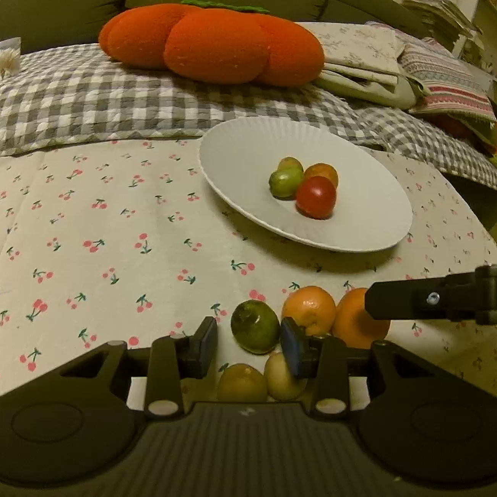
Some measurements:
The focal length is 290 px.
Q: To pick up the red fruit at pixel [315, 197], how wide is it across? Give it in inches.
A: 1.4
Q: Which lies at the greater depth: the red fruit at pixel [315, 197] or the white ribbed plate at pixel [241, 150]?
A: white ribbed plate
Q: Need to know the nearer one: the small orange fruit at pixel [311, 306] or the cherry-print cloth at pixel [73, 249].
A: small orange fruit
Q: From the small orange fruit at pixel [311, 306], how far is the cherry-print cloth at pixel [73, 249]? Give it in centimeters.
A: 17.7
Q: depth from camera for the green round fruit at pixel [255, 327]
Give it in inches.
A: 5.8
